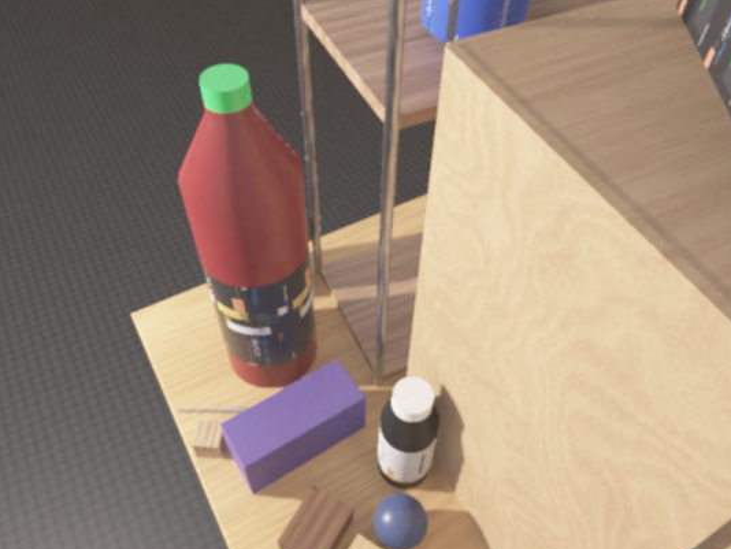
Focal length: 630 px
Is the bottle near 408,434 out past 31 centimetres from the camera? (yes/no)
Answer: Yes
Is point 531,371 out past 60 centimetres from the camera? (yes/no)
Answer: No
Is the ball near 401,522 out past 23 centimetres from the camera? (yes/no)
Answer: Yes
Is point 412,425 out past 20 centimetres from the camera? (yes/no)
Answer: Yes
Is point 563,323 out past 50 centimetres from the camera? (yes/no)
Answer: No
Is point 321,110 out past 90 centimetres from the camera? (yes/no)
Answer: Yes
